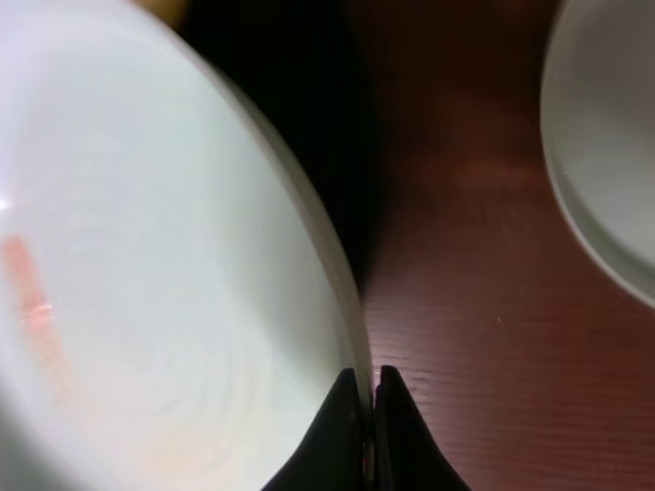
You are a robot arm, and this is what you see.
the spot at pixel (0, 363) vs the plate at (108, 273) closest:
plate at (108, 273)
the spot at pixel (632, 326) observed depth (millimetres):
189
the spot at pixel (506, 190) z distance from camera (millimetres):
192
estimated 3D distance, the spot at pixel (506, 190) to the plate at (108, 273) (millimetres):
159
